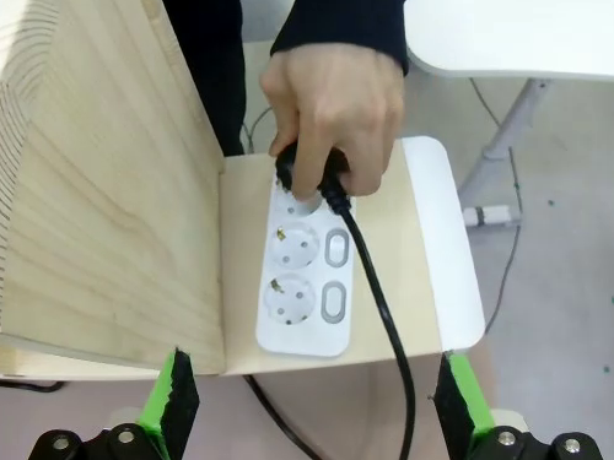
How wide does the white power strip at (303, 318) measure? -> Around 7 centimetres
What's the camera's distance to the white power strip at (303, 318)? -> Around 32 centimetres
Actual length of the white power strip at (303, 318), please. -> Around 12 centimetres
